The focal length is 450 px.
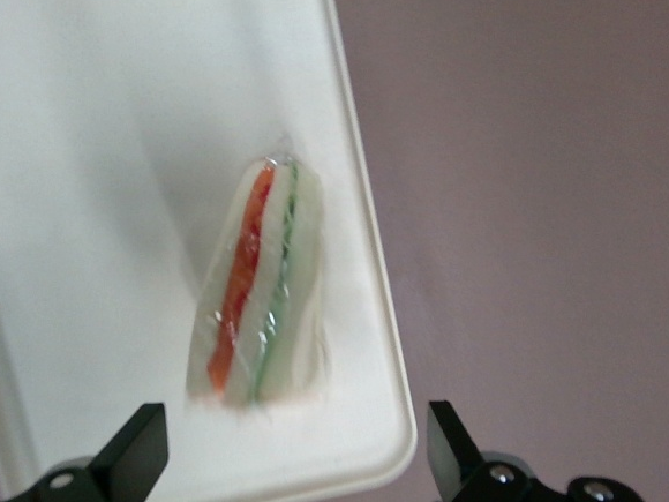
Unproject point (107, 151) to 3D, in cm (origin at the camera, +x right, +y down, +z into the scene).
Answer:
(-14.1, -6.2, 27.3)

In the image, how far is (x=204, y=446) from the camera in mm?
290

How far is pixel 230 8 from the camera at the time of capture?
0.27 m

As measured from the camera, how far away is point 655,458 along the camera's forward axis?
311 millimetres

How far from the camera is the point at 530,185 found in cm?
29.2

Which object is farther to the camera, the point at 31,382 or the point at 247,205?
the point at 31,382

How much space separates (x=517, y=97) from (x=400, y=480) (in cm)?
26.6

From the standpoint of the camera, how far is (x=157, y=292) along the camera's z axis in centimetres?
28.1

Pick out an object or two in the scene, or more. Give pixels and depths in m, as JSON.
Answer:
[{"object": "sandwich", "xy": [257, 289], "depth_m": 0.237}]

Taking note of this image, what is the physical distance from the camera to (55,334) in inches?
10.97

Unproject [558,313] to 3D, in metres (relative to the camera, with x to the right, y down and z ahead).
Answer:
(0.151, 0.042, 0.300)

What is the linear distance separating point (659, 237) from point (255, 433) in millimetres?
301

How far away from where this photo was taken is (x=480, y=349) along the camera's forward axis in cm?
29.8

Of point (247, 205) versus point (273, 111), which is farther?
point (273, 111)

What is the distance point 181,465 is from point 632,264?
1.085 feet

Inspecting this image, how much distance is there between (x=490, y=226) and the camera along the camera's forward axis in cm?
29.3

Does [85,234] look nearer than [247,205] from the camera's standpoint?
No

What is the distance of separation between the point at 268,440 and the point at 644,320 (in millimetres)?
268
